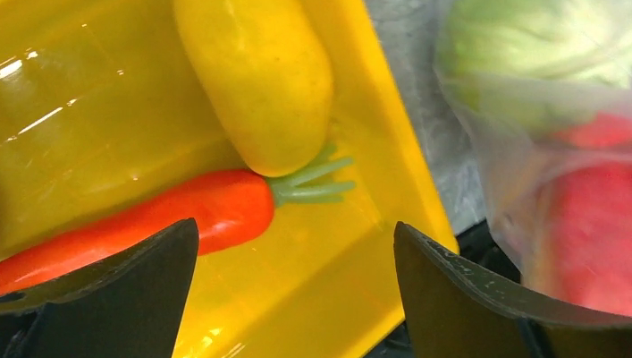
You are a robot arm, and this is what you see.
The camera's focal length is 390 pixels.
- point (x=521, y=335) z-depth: 6 centimeters
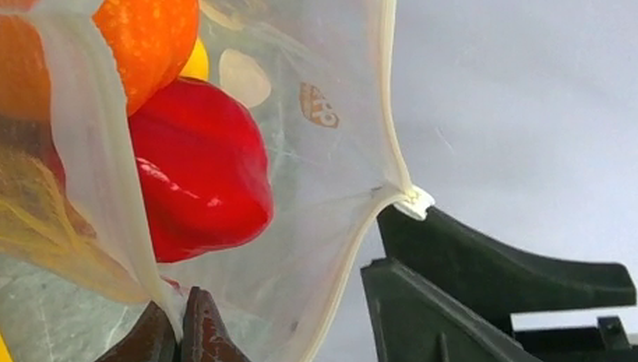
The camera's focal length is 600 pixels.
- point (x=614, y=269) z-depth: 30 centimeters
